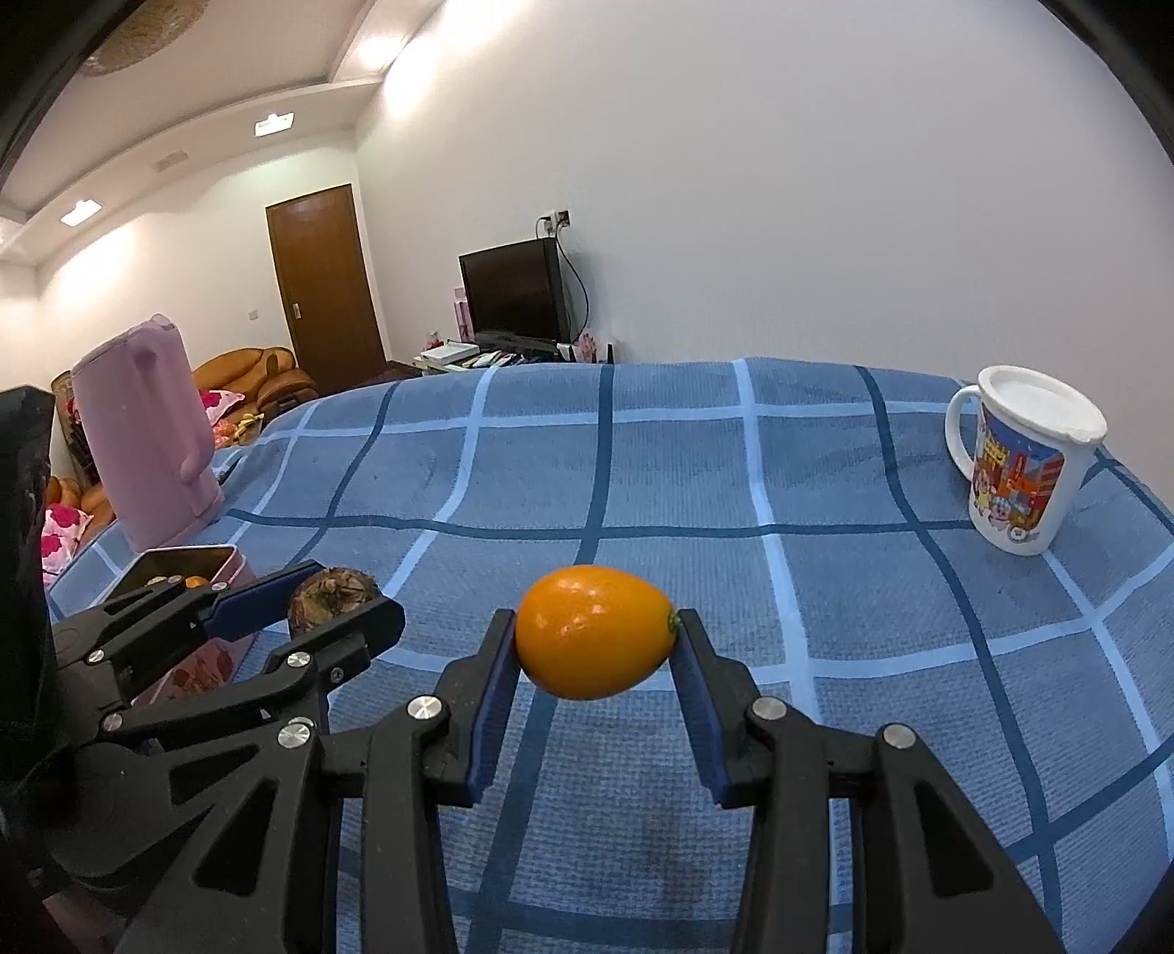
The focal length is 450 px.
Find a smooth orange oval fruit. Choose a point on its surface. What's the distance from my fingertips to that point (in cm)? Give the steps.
Where the fingertips would meet: at (596, 630), depth ≈ 12.9 cm
Smooth orange oval fruit: at (593, 630), depth ≈ 9.9 cm
Forward = object depth - fingertip depth = 9.9 - 12.9 = -3.0 cm
Right of the fingertips ≈ -0.1 cm
Down from the fingertips ≈ -0.8 cm
Distance = √(forward² + right² + down²) = √((-3.0)² + (-0.1)² + (-0.8)²) = 3.1 cm
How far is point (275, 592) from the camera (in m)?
0.139
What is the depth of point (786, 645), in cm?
17.8
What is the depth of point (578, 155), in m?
1.343
